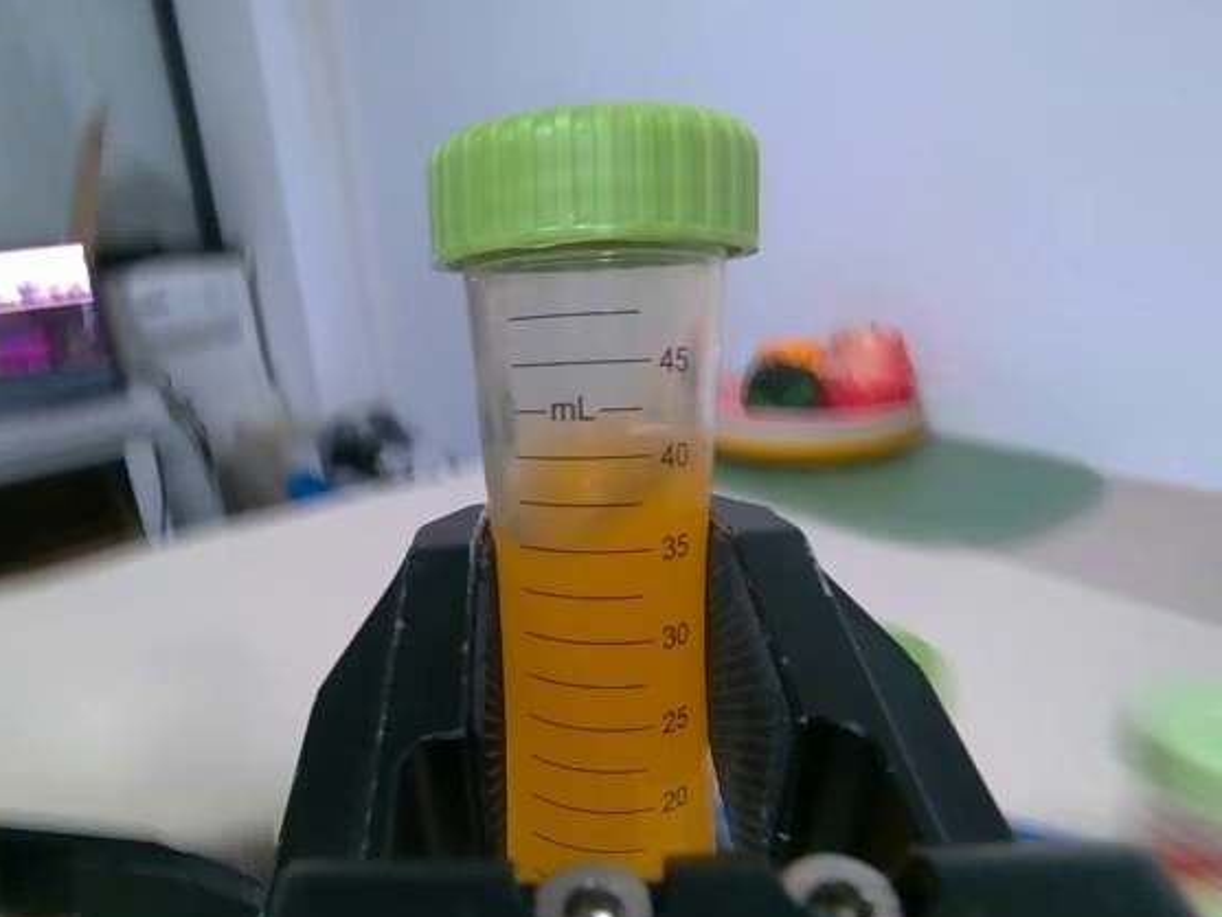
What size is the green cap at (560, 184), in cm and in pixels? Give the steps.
Physical span ≈ 3.0 cm
Edge pixels: (431, 190), (758, 175)
Span in pixels = √((758 − 431)² + (190 − 175)²) = 327 px
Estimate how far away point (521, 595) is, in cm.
9.0
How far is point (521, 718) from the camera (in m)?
0.09
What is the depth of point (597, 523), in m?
0.08
